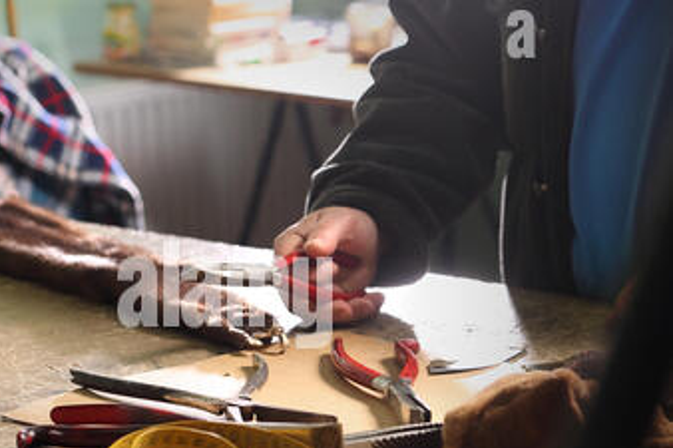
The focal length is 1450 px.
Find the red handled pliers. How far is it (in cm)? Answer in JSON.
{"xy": [387, 383], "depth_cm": 106.8}
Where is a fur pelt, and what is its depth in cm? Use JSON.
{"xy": [44, 255], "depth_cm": 134.1}
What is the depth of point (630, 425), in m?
0.61
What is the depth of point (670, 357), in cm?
60.6
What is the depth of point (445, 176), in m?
1.38
